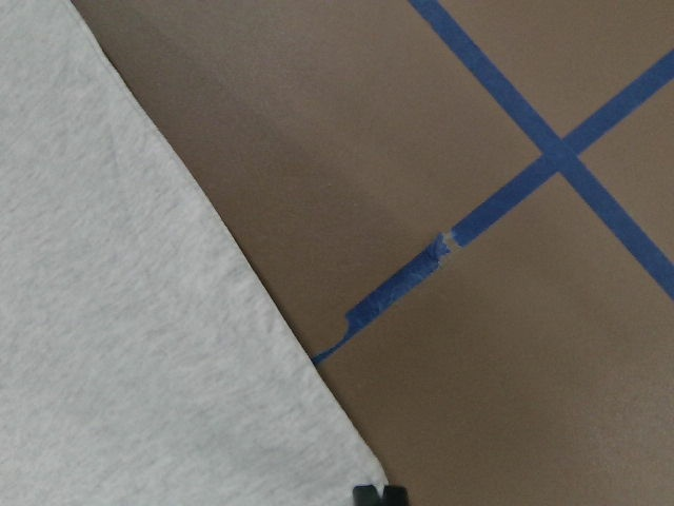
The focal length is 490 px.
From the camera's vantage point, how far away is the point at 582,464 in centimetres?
20.3

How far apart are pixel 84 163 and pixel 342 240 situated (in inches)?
5.25

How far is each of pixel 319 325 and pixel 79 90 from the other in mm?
168

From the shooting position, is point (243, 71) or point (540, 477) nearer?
point (540, 477)

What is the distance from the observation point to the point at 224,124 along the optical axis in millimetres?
233

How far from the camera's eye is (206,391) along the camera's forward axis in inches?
8.48

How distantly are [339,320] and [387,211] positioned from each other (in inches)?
2.13

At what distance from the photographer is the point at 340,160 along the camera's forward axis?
8.88 inches

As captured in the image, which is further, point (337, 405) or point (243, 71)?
point (243, 71)

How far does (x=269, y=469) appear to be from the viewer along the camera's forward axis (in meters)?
0.207

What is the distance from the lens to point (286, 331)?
21.5 cm

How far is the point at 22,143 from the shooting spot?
24.4 cm

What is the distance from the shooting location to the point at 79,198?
0.238 metres

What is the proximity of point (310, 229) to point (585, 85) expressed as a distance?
0.138 m

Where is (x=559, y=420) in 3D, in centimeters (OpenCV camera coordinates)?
(9.4, 7.1, 20.6)

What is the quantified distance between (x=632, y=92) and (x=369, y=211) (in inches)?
4.98

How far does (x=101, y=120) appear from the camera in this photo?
240 mm

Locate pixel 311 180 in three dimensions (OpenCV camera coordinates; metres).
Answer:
(-0.013, -0.033, 0.226)

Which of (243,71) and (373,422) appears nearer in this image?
(373,422)

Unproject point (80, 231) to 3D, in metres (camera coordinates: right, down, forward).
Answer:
(-0.125, -0.010, 0.236)

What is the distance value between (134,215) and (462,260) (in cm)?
15.5
